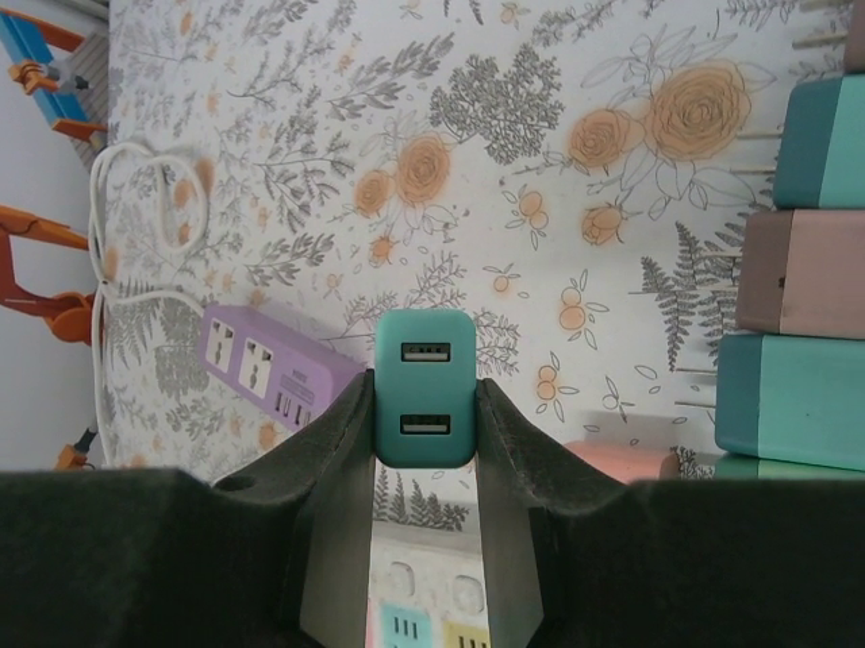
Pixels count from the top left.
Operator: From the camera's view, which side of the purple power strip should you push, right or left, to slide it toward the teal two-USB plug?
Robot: Left.
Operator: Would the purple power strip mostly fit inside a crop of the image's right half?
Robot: No.
